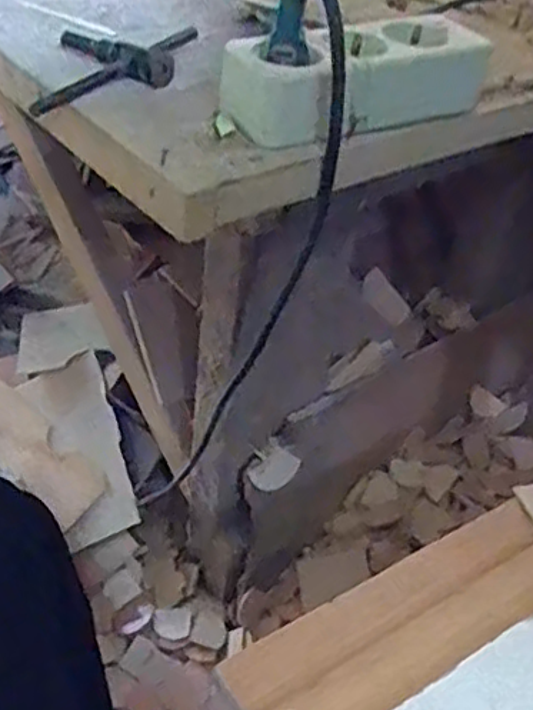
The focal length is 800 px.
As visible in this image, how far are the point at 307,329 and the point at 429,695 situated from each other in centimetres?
38.7

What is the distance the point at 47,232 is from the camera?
51.52 inches

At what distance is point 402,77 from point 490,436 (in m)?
0.585

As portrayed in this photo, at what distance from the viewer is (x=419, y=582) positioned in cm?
49.5

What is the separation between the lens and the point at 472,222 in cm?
99.7

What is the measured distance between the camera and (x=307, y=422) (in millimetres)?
804

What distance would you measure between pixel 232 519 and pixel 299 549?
0.079 meters

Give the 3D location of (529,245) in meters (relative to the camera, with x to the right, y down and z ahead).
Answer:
(0.293, -0.121, 0.931)

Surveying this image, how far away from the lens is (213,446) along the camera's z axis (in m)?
0.764

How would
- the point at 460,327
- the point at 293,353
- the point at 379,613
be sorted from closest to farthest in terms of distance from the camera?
1. the point at 379,613
2. the point at 293,353
3. the point at 460,327

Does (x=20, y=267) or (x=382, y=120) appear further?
(x=20, y=267)

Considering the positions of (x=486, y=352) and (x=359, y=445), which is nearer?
(x=359, y=445)

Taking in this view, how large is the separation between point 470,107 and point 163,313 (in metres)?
0.435

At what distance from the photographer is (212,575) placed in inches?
34.23

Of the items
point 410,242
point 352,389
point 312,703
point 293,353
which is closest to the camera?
point 312,703

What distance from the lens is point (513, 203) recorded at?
92.6 cm

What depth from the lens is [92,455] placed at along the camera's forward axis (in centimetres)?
94.9

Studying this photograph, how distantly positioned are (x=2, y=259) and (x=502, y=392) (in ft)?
2.569

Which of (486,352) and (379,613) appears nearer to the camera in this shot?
(379,613)

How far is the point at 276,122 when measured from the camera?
0.446m

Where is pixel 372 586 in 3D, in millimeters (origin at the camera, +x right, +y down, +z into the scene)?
(65, 144, 492)

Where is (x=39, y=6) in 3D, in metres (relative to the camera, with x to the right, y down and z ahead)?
(-0.166, -0.253, 0.598)

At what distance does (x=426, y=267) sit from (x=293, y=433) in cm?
37.2
